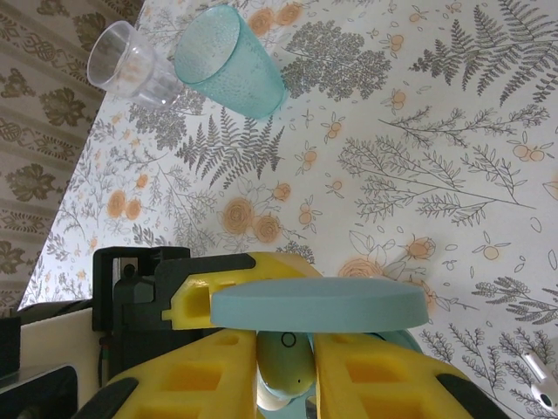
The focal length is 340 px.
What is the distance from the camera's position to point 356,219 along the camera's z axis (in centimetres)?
29.6

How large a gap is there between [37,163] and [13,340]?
603mm

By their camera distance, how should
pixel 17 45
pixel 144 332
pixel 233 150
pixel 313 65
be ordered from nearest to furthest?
pixel 144 332
pixel 313 65
pixel 233 150
pixel 17 45

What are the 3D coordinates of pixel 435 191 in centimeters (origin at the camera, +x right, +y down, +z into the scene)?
(12.2, -1.4, 26.9)

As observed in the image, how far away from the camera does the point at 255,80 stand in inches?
12.32

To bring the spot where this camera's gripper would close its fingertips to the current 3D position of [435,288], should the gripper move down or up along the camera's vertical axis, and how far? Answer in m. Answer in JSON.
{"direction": "down", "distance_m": 0.024}

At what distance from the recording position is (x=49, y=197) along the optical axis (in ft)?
2.006

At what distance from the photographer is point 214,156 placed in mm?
399

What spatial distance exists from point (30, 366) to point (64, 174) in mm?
613

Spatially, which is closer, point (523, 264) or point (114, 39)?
point (523, 264)

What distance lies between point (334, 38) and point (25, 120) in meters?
0.516

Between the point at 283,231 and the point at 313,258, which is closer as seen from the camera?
the point at 313,258

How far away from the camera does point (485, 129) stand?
260 mm

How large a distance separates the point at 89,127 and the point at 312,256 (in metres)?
0.541

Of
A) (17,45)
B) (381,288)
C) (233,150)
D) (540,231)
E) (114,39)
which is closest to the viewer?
(381,288)

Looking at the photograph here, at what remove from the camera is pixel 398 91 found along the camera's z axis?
0.303 m

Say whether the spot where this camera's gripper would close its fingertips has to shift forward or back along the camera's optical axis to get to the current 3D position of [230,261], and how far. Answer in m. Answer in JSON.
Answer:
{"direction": "forward", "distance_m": 0.031}

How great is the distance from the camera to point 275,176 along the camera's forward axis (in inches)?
13.78

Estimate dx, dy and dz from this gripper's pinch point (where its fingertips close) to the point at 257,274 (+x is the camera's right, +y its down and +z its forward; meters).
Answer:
(-0.010, -0.012, 0.029)

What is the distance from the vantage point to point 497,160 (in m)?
0.252

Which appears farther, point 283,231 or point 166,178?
point 166,178

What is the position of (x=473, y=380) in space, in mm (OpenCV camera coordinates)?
(131, 116, 229)

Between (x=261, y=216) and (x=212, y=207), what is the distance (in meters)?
0.068

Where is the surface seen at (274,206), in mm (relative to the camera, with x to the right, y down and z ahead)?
(-7, -3, 342)

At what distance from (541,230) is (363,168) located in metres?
0.138

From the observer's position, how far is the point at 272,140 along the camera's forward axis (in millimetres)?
362

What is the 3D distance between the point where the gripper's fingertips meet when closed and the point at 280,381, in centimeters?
1.1
